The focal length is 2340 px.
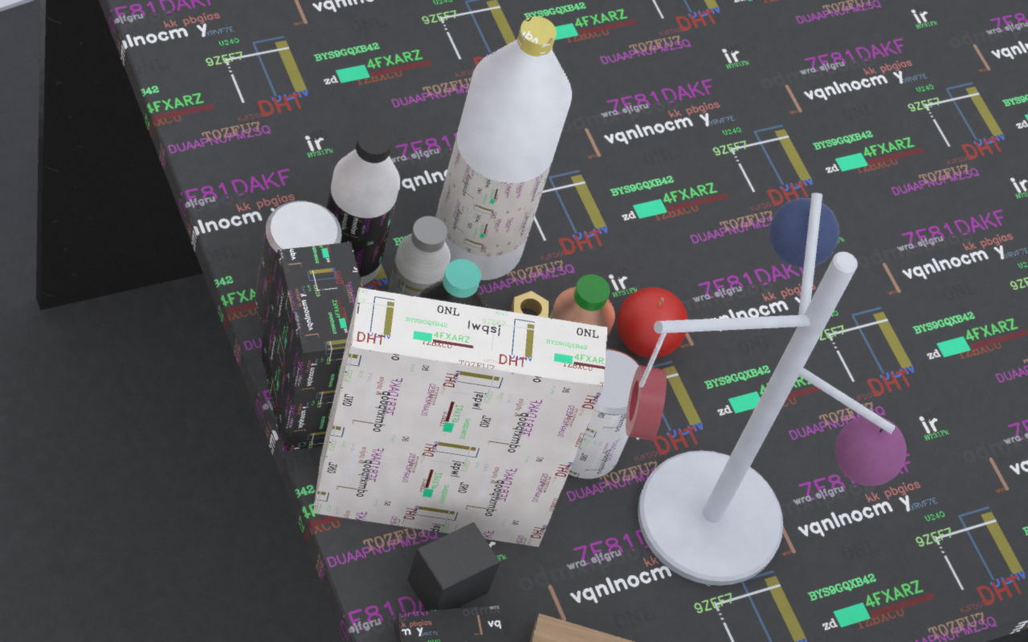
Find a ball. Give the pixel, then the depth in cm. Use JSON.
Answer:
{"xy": [870, 452], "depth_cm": 184.6}

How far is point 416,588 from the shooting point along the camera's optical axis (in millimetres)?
1982

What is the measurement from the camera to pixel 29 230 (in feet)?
10.12

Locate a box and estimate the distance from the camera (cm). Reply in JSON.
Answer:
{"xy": [307, 337], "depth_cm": 191.3}

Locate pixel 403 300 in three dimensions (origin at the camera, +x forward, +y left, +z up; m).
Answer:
(1.819, 0.086, 0.016)

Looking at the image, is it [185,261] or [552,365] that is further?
[185,261]

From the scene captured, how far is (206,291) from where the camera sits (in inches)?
121.31

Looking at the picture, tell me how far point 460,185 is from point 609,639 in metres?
0.42

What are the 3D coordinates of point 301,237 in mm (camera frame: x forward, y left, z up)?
(2019, 183, 72)

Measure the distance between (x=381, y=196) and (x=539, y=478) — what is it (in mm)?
295

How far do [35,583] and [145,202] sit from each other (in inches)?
19.19

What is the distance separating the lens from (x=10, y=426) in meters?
2.92

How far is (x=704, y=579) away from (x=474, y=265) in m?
0.35

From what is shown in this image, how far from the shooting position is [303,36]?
2296 mm

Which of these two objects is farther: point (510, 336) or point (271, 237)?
point (271, 237)

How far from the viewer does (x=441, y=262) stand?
206.4 cm

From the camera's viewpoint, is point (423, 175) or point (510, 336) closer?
point (510, 336)

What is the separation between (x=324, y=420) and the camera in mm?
2012

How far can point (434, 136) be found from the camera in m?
2.26
